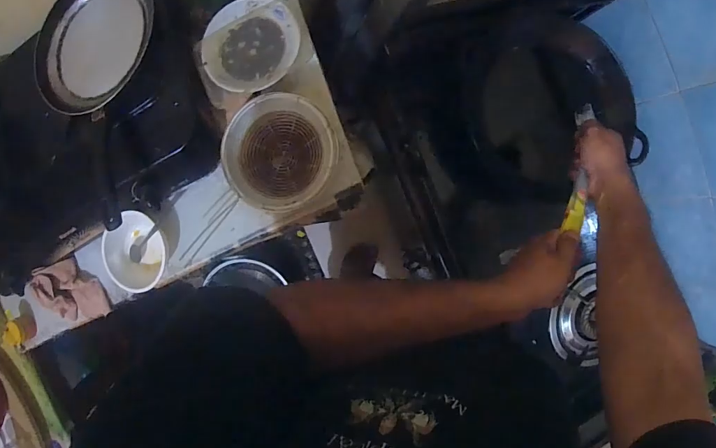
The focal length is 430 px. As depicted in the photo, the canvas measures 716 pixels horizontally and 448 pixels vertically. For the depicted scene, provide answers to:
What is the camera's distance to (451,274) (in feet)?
2.60

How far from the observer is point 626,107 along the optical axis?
58.9cm

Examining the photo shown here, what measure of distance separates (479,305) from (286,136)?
37.6 centimetres

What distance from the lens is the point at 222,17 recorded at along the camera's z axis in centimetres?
60.5

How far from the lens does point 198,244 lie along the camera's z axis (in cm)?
66.7

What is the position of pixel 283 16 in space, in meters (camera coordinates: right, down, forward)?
(-0.131, -0.314, 0.610)

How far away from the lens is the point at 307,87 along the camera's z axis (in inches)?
25.74

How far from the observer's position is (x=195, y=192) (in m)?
0.67

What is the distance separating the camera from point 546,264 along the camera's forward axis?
1.303 ft

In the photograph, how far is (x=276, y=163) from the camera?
62.7 cm

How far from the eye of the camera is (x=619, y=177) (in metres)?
0.40

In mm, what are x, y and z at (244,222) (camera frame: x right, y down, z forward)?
(-183, 0, 673)

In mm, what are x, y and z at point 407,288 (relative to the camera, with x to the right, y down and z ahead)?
(42, 56, 373)
